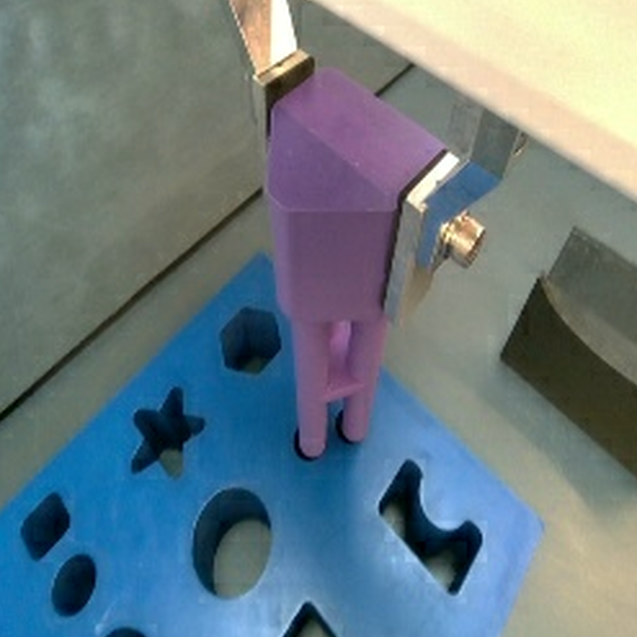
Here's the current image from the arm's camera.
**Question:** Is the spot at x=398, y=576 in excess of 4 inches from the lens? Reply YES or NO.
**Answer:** YES

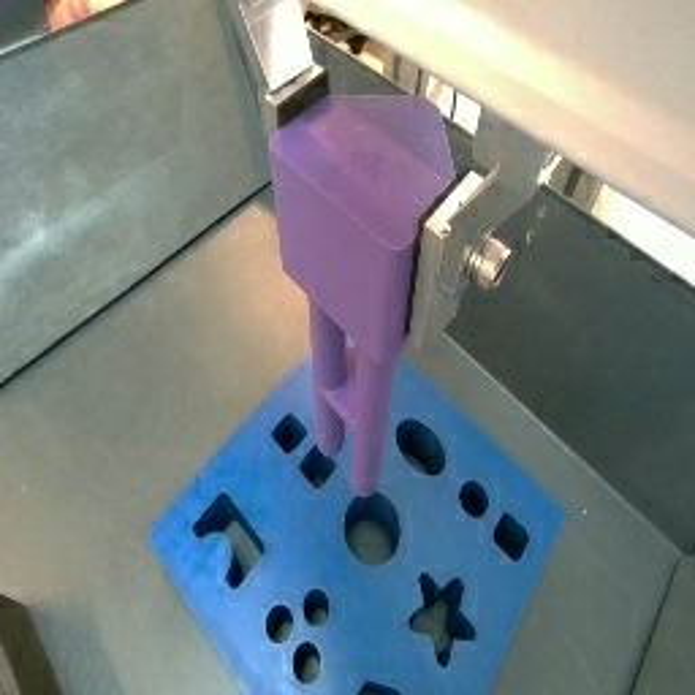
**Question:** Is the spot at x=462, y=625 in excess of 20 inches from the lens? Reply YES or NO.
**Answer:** NO

